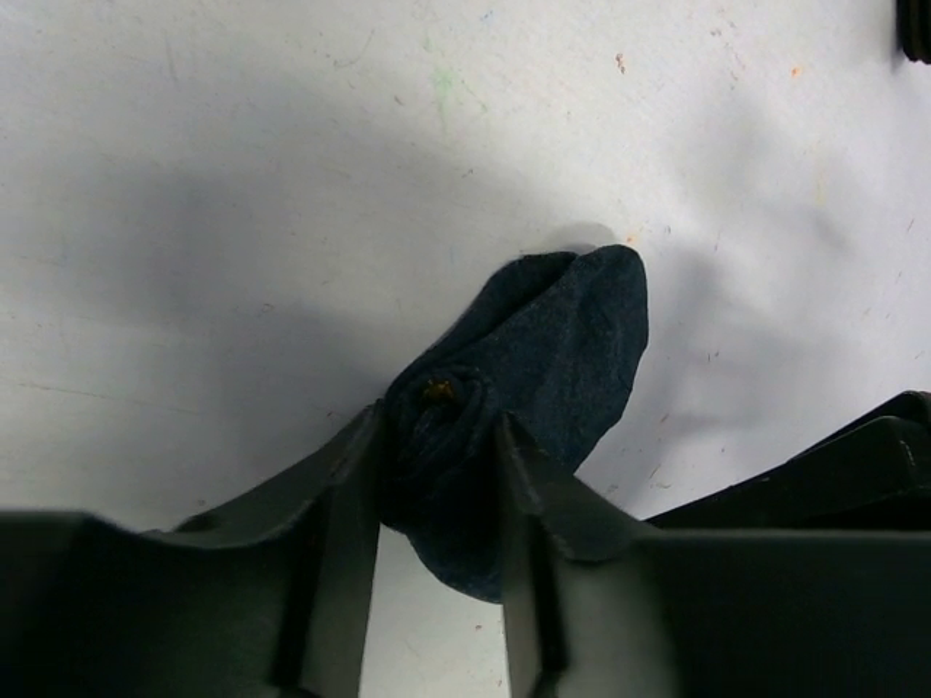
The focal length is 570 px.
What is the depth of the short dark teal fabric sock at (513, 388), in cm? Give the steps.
Physical size ≈ 10.8 cm
Edges: (411, 543), (608, 246)
Apparent size = sqrt((608 - 411)^2 + (543 - 246)^2) = 356 px
Distance = focal length * physical size / apparent size = 570 * 10.8 / 356 = 17.3 cm
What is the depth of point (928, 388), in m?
0.551
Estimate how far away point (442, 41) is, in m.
0.131
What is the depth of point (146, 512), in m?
0.125
